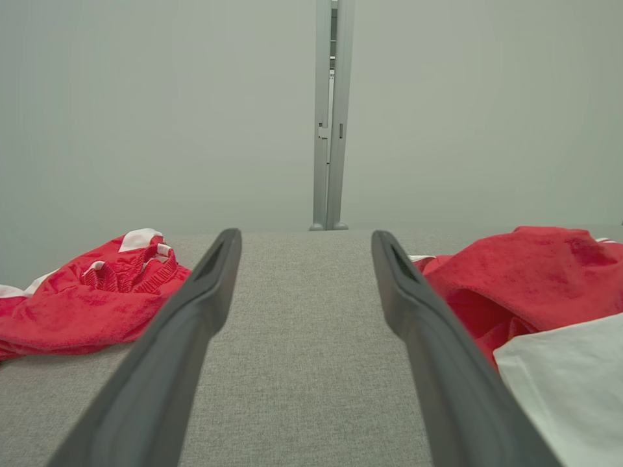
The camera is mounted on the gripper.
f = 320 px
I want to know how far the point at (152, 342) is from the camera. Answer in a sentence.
The distance from the camera to the point at (152, 342) is 6.5 centimetres.
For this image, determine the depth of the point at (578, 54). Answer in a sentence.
In camera coordinates, the point at (578, 54) has a depth of 76.0 centimetres.
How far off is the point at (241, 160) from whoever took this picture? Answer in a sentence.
The distance from the camera to the point at (241, 160) comes out to 75.9 centimetres.
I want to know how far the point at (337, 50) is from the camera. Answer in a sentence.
The depth of the point at (337, 50) is 68.8 centimetres.
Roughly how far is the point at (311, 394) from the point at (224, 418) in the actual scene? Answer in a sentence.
The estimated distance from the point at (224, 418) to the point at (311, 394) is 6.7 centimetres.
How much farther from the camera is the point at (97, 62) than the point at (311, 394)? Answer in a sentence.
Along the optical axis, the point at (97, 62) is offset behind the point at (311, 394) by 37.4 centimetres.
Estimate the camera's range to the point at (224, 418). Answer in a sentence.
The distance from the camera to the point at (224, 418) is 23.2 centimetres.
